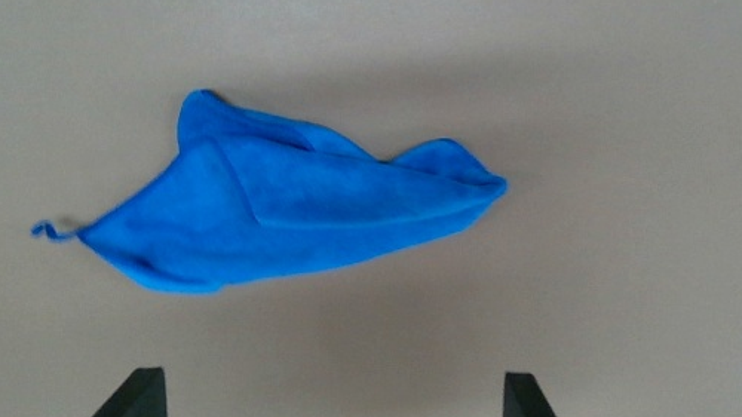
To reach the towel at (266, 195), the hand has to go left.
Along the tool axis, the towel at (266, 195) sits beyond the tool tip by 11.0 in.
